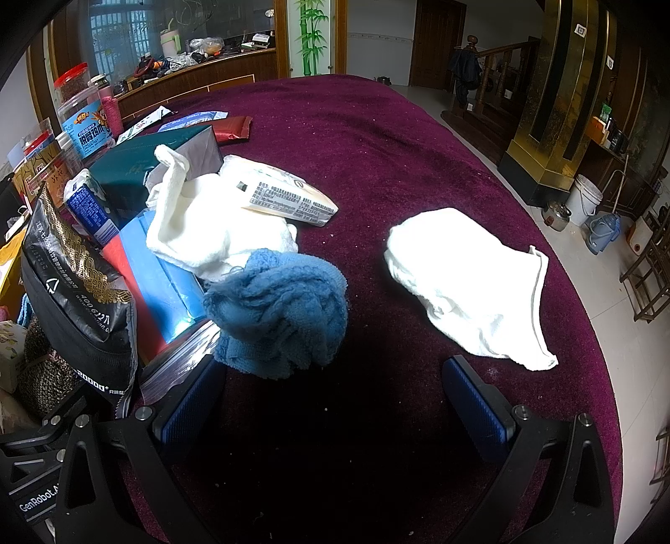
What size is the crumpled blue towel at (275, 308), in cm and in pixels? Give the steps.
Actual size ≈ 5.4 cm
Opposite edges: (267, 378), (282, 252)
Size in the image = √((282 − 267)² + (378 − 252)²) = 127 px
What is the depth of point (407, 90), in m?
3.038
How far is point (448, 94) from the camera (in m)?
3.088
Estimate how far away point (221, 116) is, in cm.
31.9
